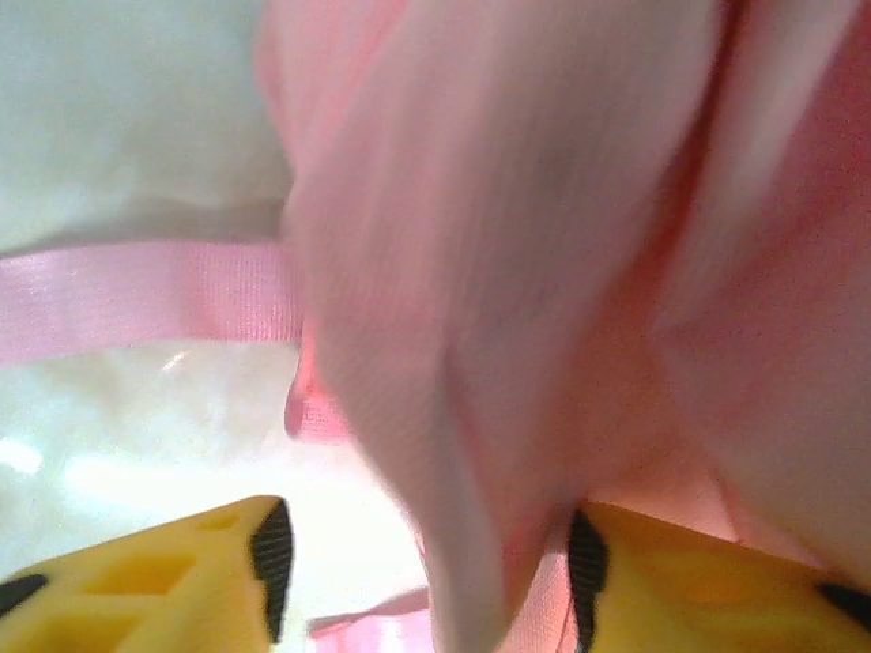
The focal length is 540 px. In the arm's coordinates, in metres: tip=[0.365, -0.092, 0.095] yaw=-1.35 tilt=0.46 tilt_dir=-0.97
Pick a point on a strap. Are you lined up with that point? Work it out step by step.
Strap: at (151, 291)
Spot straight below the gripper: (431, 526)
Error right in the image ≈ -0.043 m
Error up in the image ≈ 0.028 m
Image right, in the arm's axes = (cos(yaw), sin(yaw)) = (cos(-1.35), sin(-1.35)) = (0.219, -0.976)
Image up, in the arm's axes = (-sin(yaw), cos(yaw)) = (0.976, 0.219)
Move = error right × image right + error up × image up = -0.043 × (0.219, -0.976) + 0.028 × (0.976, 0.219) = (0.018, 0.048) m
Goal = tip + move = (0.365, -0.092) + (0.018, 0.048) = (0.383, -0.044) m
Length of the move = √(0.018² + 0.048²) = 0.051 m
Lined up (within 0.02 m)? 0.051 ≥ 0.02, so no
